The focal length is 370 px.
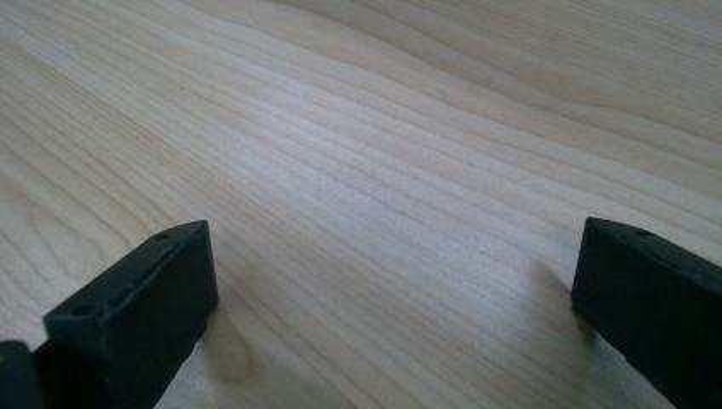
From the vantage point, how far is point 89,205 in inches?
4.30

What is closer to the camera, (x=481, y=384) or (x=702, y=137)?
(x=481, y=384)

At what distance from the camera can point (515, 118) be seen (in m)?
0.124

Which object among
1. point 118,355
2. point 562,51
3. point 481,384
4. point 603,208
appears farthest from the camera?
point 562,51

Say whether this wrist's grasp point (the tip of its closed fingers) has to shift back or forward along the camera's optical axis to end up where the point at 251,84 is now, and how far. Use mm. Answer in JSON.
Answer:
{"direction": "forward", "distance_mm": 19}

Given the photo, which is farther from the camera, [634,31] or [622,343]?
[634,31]

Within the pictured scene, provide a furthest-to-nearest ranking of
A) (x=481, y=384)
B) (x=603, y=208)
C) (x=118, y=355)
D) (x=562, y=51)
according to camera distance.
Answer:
(x=562, y=51)
(x=603, y=208)
(x=481, y=384)
(x=118, y=355)

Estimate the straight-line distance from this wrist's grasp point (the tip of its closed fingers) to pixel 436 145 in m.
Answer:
0.031

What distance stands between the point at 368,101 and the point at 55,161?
0.102m

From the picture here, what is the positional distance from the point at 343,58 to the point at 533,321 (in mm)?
107

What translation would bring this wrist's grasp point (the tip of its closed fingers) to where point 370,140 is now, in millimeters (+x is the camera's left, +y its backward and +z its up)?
(6, -8, 27)

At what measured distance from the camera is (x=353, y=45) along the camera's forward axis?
0.140 metres

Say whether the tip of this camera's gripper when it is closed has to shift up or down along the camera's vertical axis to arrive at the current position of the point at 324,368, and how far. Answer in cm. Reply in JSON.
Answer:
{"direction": "down", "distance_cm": 3.3}

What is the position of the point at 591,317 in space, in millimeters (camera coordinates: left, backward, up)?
(-56, -88, -27)

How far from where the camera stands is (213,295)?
92 mm

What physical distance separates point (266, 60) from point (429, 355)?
0.114 meters

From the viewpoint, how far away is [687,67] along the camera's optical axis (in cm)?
13.5

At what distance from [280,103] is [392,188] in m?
0.050

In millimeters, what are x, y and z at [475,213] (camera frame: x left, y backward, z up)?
(-34, -109, -3)

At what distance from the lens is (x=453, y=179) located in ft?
0.373

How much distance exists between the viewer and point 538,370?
0.294ft

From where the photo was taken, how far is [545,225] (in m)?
0.107

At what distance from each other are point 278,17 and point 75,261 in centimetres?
11.1

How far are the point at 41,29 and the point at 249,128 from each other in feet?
0.328

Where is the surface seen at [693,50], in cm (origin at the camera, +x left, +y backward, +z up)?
(-12.6, -13.9, 5.8)

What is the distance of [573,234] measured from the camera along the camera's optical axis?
10.6 cm

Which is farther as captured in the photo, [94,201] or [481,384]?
[94,201]
